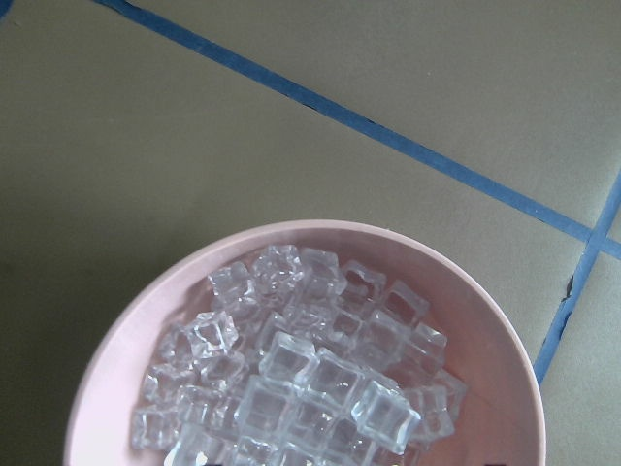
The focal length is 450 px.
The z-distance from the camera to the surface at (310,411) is 23 cm.
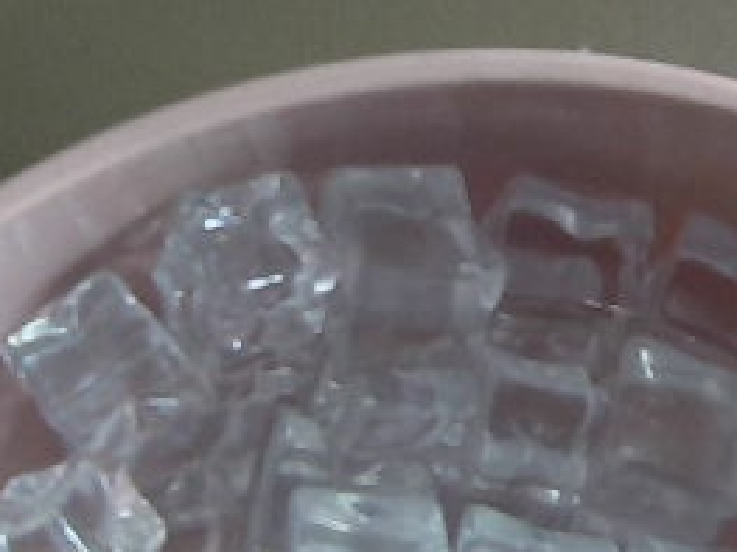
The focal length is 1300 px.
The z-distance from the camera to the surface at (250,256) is 18 cm.
